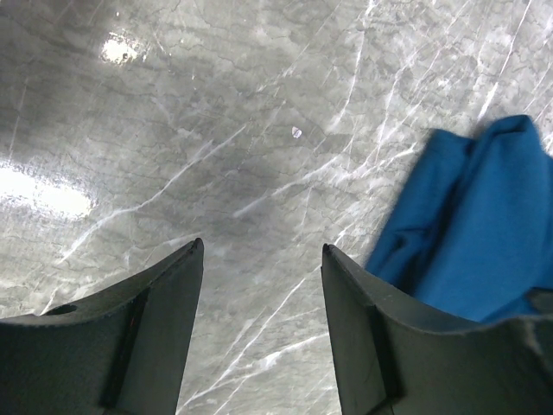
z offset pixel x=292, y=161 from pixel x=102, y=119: 5 cm
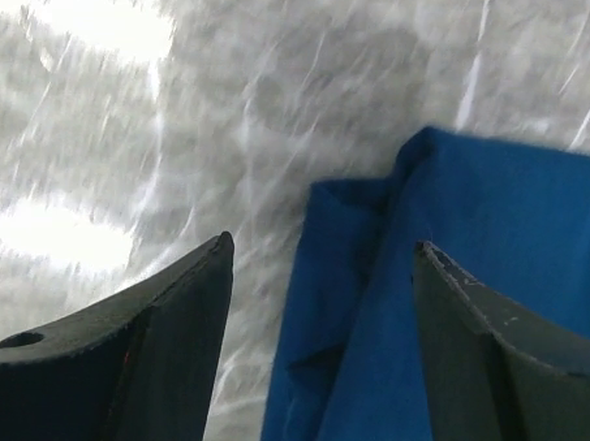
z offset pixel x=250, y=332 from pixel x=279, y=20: 4 cm
